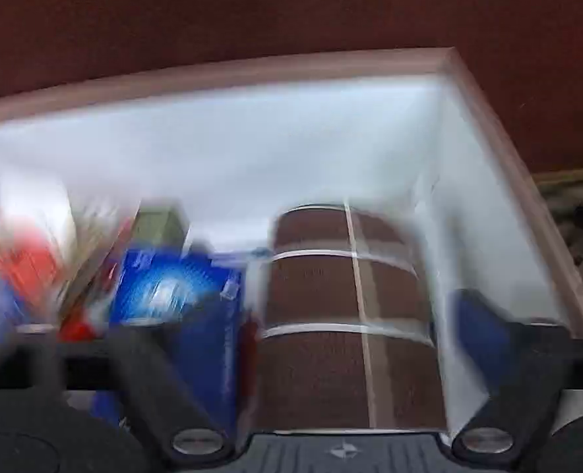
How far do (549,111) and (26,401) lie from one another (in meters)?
0.328

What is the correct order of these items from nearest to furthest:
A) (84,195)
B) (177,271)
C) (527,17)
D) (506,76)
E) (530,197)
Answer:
(530,197) < (177,271) < (527,17) < (506,76) < (84,195)

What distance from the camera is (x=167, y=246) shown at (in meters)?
0.250

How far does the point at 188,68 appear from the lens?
254 mm

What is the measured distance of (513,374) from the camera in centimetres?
7.3

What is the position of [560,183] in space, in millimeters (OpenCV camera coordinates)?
(211, -38, 344)

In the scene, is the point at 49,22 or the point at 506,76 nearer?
the point at 49,22

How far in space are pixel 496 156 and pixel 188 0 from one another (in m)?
0.171

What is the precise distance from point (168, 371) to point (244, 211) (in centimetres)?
24.4

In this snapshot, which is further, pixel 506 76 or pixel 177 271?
pixel 506 76

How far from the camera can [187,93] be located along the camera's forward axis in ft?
0.848

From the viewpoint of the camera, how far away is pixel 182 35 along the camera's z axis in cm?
24.3

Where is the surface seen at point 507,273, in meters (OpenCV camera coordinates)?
(0.091, 0.017, 0.195)

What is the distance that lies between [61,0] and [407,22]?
19.2cm

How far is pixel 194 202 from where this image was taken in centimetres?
31.2

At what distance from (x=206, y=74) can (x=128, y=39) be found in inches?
1.91

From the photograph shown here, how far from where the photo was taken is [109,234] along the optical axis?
26.6cm

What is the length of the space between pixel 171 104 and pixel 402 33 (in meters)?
0.135

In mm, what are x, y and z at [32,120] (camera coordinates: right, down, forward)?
(-158, -64, 260)

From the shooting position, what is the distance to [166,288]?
0.691 feet

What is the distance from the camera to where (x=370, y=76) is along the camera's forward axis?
0.253 m

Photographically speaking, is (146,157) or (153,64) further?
(146,157)

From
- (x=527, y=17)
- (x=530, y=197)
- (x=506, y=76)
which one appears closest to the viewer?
(x=530, y=197)
